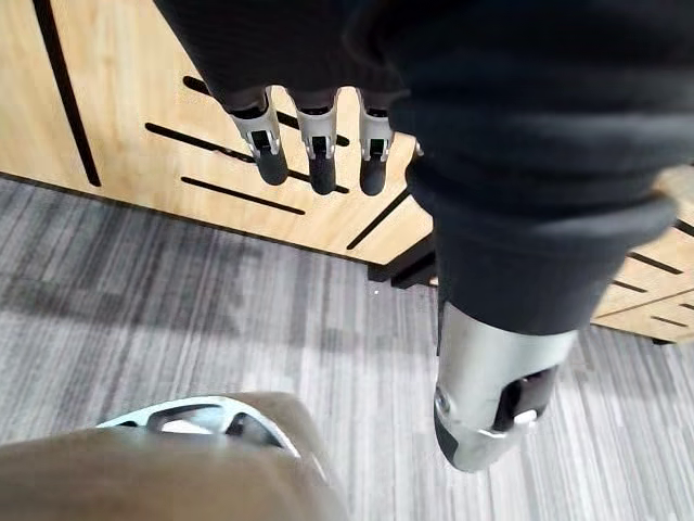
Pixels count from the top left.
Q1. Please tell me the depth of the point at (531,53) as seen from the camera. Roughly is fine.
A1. ~4 cm

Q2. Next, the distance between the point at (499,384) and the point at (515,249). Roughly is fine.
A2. ~4 cm

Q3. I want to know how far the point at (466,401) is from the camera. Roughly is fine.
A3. ~8 cm

